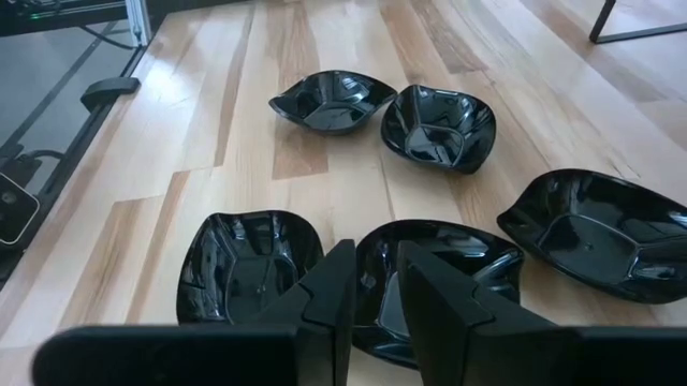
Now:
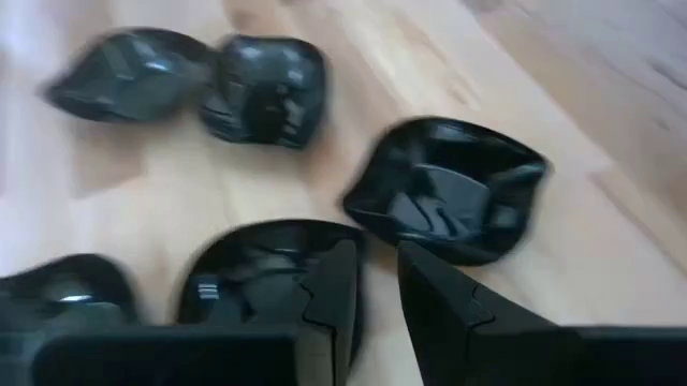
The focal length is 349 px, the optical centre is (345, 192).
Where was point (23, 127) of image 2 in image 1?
[247, 125]
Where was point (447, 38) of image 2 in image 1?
[603, 115]
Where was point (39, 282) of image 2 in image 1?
[253, 221]
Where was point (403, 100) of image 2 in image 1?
[554, 157]
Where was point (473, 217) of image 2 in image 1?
[622, 265]
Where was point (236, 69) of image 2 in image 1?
[415, 108]
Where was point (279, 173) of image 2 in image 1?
[435, 192]
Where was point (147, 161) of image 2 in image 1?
[330, 163]
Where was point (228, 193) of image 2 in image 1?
[390, 198]
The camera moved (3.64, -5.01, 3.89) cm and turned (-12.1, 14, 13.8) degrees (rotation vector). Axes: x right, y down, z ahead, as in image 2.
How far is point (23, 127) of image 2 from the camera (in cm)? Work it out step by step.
In image 1: (247, 125)
Lens distortion: small
Without the rotation = (247, 125) rotated by (12.1, -14, -13.8) degrees = (110, 74)
Disparity in x = 110 - 23 = 87 px
Pixels from centre = 110 - 345 = -235 px
Depth = (focal length × move right - pixels from centre × move ahead) / disparity = (349 × 3.64 - (-235) × 3.89) / 87 = (1270.36 - (-914.15)) / 87 = 2184.51 / 87 = 25.1 cm
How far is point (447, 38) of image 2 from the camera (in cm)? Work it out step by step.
In image 1: (603, 115)
Lens distortion: small
Without the rotation = (603, 115) rotated by (12.1, -14, -13.8) degrees = (473, 1)
Disparity in y = 1 - 38 = -37 px
Pixels from centre = 1 - 192 = -191 px
Depth = (focal length × move down - pixels from centre × move ahead) / disparity = (349 × (-5.01) - (-191) × 3.89) / (-37) = (-1748.49 - (-742.99)) / (-37) = -1005.5 / (-37) = 27.2 cm
